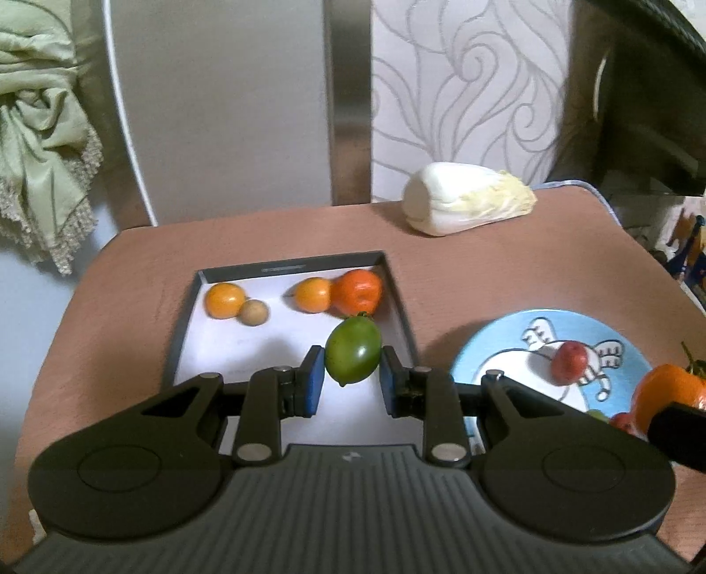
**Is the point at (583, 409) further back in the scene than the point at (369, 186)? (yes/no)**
no

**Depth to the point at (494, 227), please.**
about 397 mm

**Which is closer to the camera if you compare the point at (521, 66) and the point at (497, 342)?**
the point at (497, 342)

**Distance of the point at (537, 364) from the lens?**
about 232 mm

